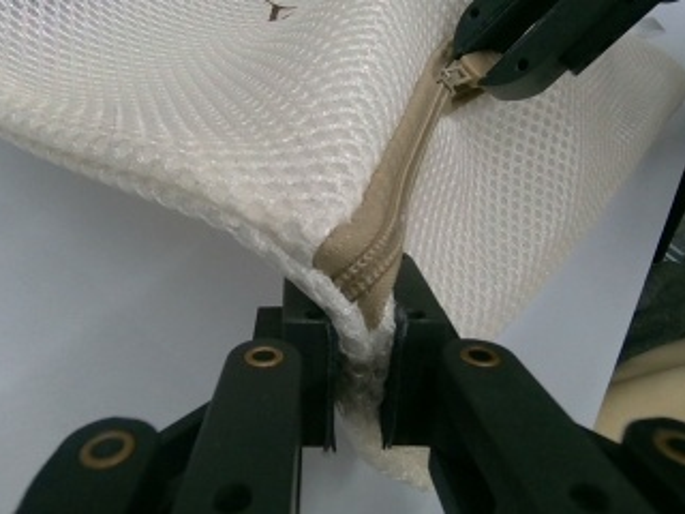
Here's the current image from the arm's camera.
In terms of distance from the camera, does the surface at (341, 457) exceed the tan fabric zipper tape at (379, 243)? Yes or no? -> Yes
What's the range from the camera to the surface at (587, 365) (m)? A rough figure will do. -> 0.16
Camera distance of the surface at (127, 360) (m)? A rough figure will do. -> 0.12
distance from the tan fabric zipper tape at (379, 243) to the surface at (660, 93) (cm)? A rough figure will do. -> 22
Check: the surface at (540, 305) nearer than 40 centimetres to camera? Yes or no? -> Yes
